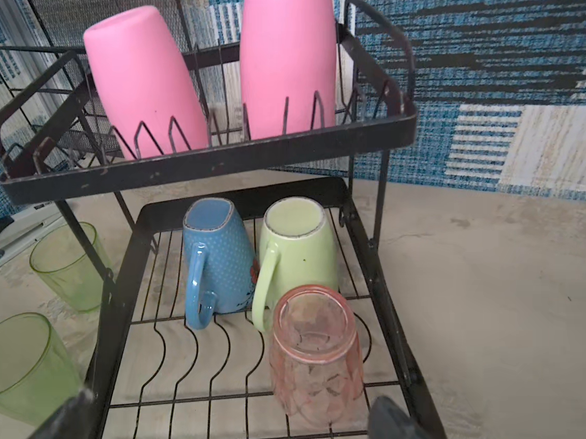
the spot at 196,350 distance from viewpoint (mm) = 368
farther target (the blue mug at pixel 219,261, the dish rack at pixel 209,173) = blue mug
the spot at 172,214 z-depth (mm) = 483
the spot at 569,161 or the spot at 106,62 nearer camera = spot at 106,62
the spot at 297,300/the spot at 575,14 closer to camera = spot at 297,300
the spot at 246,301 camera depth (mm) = 400
